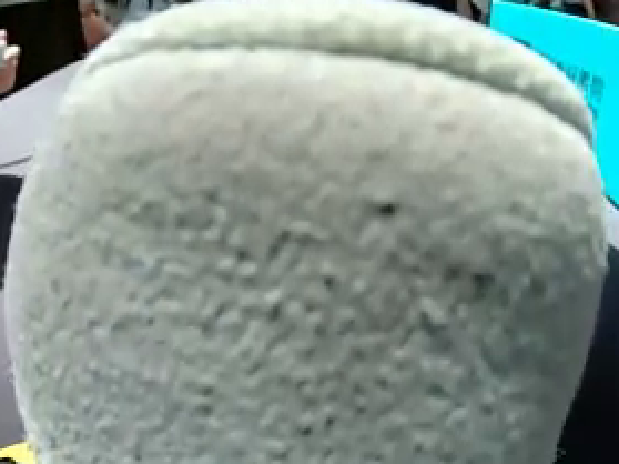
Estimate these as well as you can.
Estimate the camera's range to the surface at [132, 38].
4.5 centimeters.
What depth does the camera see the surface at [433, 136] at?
4.1 centimeters.
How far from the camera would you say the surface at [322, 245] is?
4.1 centimeters.
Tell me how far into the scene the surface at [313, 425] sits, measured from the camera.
4.2 centimeters.
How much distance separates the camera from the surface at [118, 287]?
4.3 centimeters.
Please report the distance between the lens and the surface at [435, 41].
4.3 centimeters.
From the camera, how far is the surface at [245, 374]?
4.2 centimeters.
